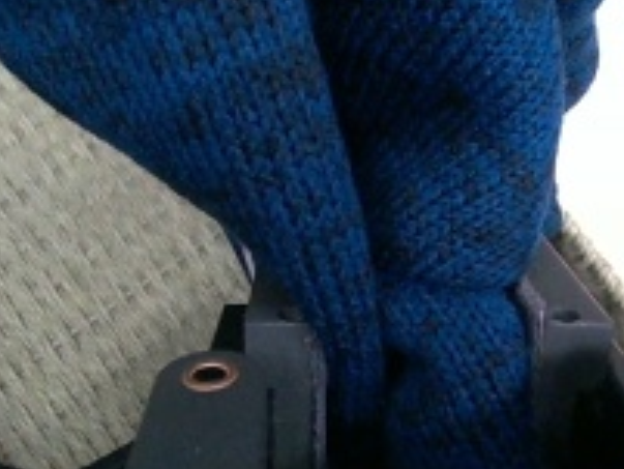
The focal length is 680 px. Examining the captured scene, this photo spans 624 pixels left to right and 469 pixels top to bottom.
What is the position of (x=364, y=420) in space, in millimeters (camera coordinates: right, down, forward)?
(7, 23, 83)

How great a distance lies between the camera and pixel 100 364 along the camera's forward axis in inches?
13.11

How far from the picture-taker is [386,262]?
0.261 feet

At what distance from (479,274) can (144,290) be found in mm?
280

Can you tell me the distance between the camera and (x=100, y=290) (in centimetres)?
33.8

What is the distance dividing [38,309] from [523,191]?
0.308 m

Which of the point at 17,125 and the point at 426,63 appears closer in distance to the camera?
the point at 426,63

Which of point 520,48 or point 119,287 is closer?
point 520,48

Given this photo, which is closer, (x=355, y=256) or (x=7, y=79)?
(x=355, y=256)

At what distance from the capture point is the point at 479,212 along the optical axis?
75 millimetres

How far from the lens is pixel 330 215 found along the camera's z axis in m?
0.073

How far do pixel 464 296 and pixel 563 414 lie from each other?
18 millimetres

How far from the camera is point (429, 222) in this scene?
0.250 ft

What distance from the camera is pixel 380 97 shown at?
0.075 meters

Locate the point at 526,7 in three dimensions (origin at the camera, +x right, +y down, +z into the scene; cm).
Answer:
(2.2, -2.3, 6.8)

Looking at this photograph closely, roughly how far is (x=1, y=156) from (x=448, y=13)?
0.327 metres

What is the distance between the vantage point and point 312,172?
0.070 m
